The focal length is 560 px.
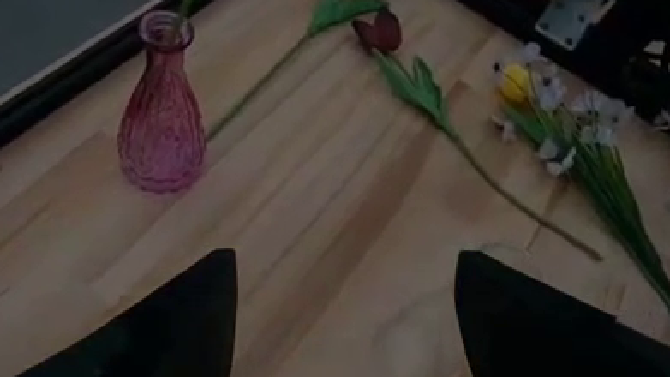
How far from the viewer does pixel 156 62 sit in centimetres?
34.7

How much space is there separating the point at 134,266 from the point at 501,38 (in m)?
0.490

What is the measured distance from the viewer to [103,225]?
1.359ft

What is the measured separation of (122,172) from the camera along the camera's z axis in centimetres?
44.2

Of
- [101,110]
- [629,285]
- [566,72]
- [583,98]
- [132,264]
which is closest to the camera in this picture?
[132,264]

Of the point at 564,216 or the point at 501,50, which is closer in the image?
the point at 564,216

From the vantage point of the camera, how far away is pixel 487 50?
2.114ft

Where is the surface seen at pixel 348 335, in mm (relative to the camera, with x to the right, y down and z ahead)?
(10, 111, 422)

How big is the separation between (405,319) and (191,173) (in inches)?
8.09

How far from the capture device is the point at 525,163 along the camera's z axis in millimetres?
564

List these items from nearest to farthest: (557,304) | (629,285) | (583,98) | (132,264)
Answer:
(557,304), (132,264), (629,285), (583,98)

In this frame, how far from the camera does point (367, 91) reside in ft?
1.837

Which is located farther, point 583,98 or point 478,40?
point 478,40

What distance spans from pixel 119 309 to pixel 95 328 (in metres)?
0.020

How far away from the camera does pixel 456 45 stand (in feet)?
2.085

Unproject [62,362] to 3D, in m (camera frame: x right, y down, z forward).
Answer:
(-0.031, 0.020, 0.062)

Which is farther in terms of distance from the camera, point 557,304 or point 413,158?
point 413,158

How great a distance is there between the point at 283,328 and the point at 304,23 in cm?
33.2

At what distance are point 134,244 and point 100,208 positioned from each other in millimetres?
41

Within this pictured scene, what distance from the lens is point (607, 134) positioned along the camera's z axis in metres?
0.569

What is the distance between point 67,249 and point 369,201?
248mm

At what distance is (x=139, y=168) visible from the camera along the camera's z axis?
0.420 m

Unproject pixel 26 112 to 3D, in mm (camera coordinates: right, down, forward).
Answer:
(-250, -62, 433)
